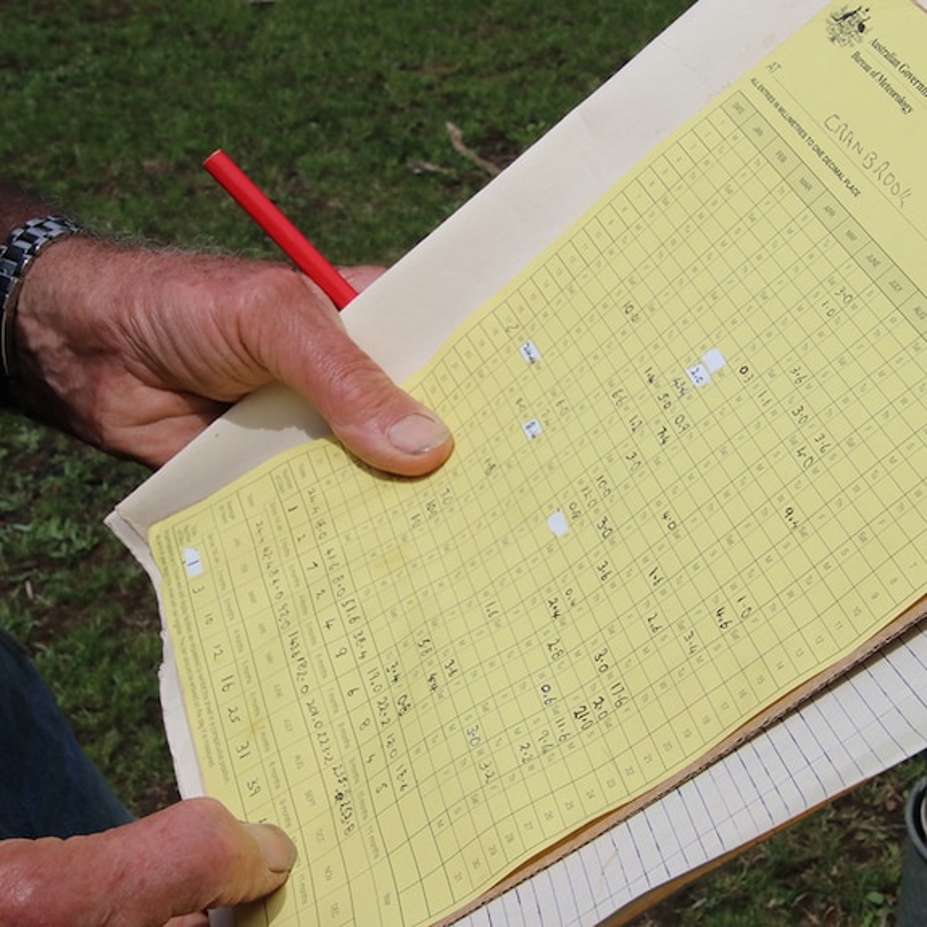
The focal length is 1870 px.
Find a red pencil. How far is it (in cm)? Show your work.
Position in the image: (279, 228)
Edges: (208, 155), (349, 302)
Apparent size = √((349 − 208)² + (302 − 155)²) = 204 px
True size ≈ 7.1 cm
Depth = focal length × true size / apparent size = 1870 × 7.1 / 204 = 65.1 cm
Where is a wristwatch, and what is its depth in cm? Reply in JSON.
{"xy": [5, 300], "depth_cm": 68.7}
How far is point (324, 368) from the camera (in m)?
0.62
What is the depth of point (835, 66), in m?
0.55
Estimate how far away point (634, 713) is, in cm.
52.6
